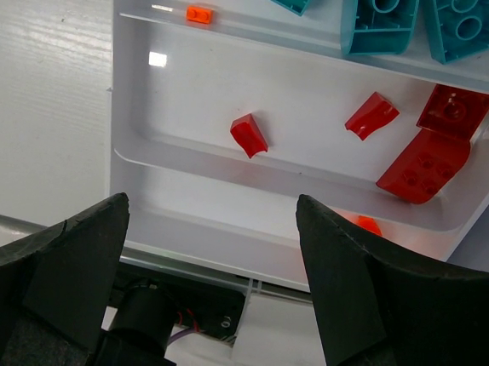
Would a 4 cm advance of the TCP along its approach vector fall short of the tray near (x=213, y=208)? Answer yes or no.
yes
